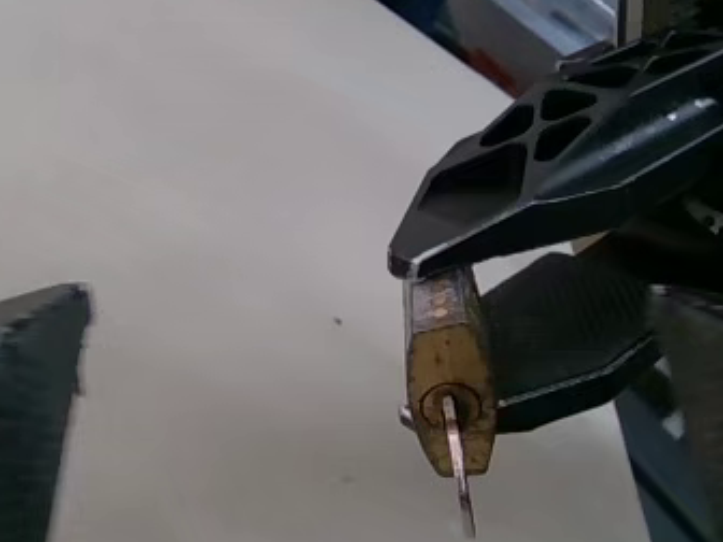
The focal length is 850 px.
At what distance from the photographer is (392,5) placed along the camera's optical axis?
70.5 centimetres

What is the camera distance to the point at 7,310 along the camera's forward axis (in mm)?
85

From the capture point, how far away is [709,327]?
93mm

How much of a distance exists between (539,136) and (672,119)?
2.2 cm

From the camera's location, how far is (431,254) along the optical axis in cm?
11.3

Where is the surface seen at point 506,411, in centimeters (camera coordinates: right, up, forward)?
(2.0, -1.9, 12.0)

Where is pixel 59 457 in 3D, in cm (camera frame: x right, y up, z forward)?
(-3.2, -2.0, 8.8)

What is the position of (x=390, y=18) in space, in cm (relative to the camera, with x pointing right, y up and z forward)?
(2.1, 19.1, 64.0)

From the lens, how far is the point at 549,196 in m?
0.114

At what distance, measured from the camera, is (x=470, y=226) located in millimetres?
114

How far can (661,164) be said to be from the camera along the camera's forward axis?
0.411ft

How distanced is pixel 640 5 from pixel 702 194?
3.6cm

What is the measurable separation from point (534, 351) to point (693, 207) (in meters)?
0.052

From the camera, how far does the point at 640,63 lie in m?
0.138

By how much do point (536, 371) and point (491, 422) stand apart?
16mm

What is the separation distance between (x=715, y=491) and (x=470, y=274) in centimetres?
3.9

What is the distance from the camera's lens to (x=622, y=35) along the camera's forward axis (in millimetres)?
164
